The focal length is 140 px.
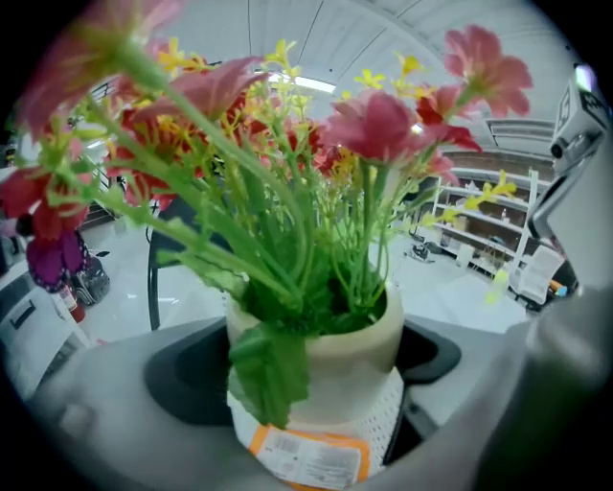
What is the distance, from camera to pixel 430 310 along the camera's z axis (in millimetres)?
973

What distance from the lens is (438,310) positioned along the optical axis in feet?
3.181

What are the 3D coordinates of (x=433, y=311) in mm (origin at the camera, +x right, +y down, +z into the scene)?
(1044, 570, 961)

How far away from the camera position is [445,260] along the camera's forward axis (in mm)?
2183

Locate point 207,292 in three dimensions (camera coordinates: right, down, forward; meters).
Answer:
(-0.825, 0.380, 0.967)

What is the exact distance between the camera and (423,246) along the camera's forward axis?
88.44 inches

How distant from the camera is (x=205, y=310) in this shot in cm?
81.5

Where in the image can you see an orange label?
(311, 456)

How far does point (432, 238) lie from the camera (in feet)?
9.323

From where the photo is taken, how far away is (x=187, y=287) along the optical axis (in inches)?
37.58

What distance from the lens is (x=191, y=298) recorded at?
2.818 feet
